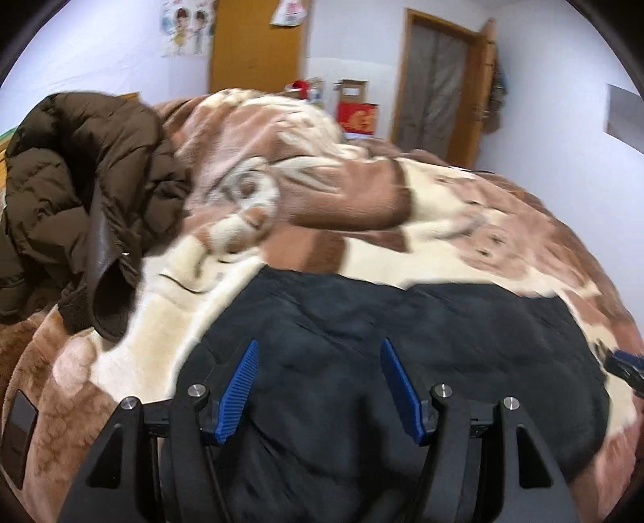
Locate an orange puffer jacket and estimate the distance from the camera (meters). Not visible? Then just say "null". null
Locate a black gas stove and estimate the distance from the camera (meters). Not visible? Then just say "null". null
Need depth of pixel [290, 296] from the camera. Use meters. Roughly 0.218m from the viewpoint.
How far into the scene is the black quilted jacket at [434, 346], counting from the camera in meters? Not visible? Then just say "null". 0.170m.
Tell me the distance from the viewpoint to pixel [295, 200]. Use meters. It's roughly 0.451m from the lens.
